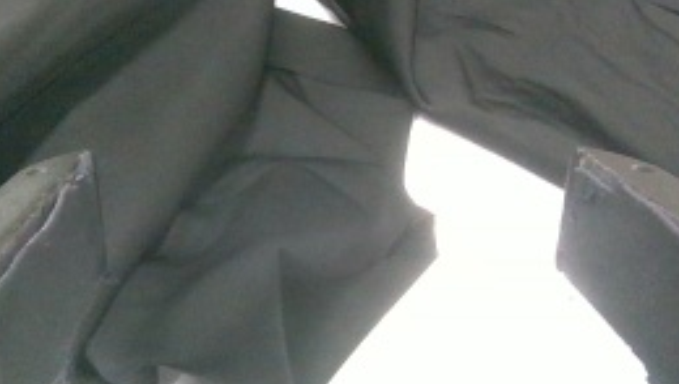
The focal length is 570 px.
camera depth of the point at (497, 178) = 0.174 meters
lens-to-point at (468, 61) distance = 0.195 meters
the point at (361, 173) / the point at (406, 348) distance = 0.049 meters
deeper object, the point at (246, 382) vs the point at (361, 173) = the point at (361, 173)
